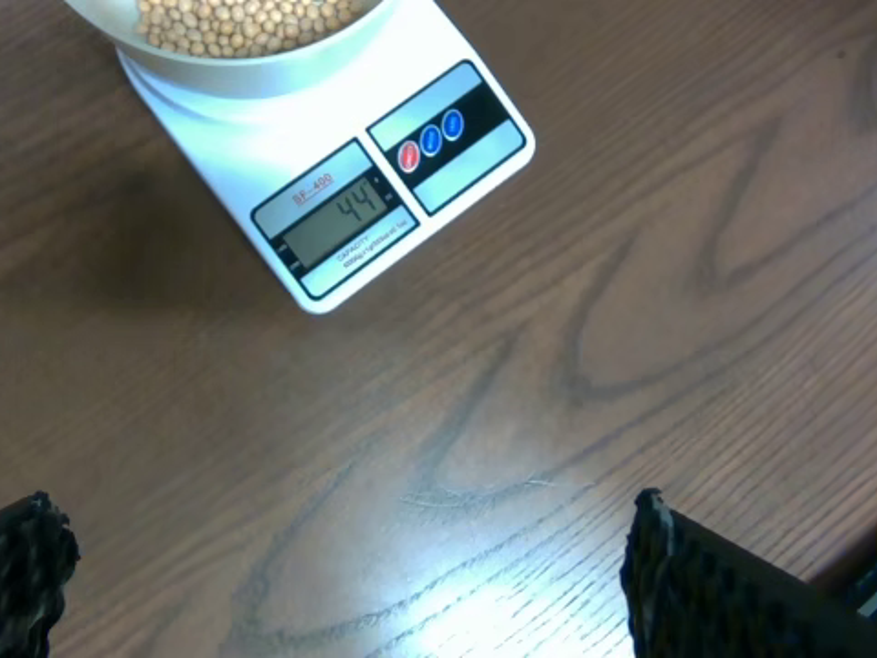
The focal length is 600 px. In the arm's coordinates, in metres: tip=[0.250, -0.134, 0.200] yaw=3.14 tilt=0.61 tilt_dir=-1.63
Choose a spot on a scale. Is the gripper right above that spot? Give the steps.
Scale: at (346, 165)
Where the gripper would land: (334, 458)
Offset right in the image ≈ 0.004 m
Offset up in the image ≈ 0.145 m
Image right, in the arm's axes = (cos(yaw), sin(yaw)) = (cos(3.14), sin(3.14)) = (-1.000, 0.002)
Image up, in the arm's axes = (-sin(yaw), cos(yaw)) = (-0.002, -1.000)
Move = offset right * image right + offset up * image up = 0.004 * (-1.000, 0.002) + 0.145 * (-0.002, -1.000) = (-0.004, -0.145) m
Target = tip + move = (0.250, -0.134) + (-0.004, -0.145) = (0.246, -0.279) m
Distance to move = sqrt((-0.004)^2 + (-0.145)^2) = 0.145 m
Lined up (within 0.02 m)? 0.145 >= 0.02, so no
